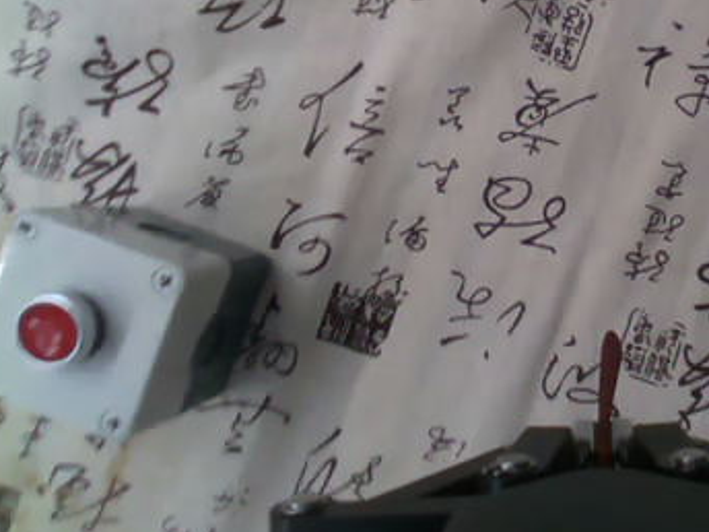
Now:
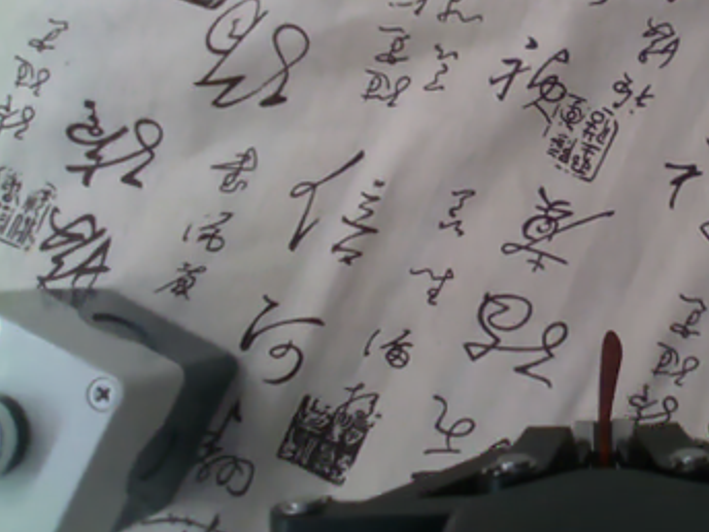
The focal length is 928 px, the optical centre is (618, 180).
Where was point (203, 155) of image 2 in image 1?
[213, 78]
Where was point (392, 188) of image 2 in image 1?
[393, 92]
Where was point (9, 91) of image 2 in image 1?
[22, 36]
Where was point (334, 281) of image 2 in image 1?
[350, 180]
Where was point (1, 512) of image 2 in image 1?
[89, 390]
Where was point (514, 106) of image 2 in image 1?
[496, 7]
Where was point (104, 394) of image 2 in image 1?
[167, 281]
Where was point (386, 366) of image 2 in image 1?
[406, 250]
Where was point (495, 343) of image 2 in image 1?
[502, 220]
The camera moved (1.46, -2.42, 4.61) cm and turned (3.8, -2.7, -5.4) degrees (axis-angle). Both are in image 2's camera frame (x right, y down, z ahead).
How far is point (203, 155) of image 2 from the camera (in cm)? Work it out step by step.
Same point in image 1: (213, 78)
Lens distortion: small
Without the rotation = (213, 78) rotated by (-3.8, 2.7, 5.4) degrees = (275, 107)
Disparity in x = 275 - 203 = 72 px
Pixels from centre = 275 - 618 = -343 px
Depth = (focal length × move right - pixels from centre × move ahead) / disparity = (928 × 1.46 - (-343) × 4.61) / 72 = (1354.88 - (-1581.23)) / 72 = 2936.11 / 72 = 40.8 cm
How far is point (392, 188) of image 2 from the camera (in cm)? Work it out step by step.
Same point in image 1: (393, 92)
Lens distortion: small
Without the rotation = (393, 92) rotated by (-3.8, 2.7, 5.4) degrees = (446, 136)
Disparity in x = 446 - 392 = 54 px
Pixels from centre = 446 - 618 = -172 px
Depth = (focal length × move right - pixels from centre × move ahead) / disparity = (928 × 1.46 - (-172) × 4.61) / 54 = (1354.88 - (-792.92)) / 54 = 2147.8 / 54 = 39.8 cm
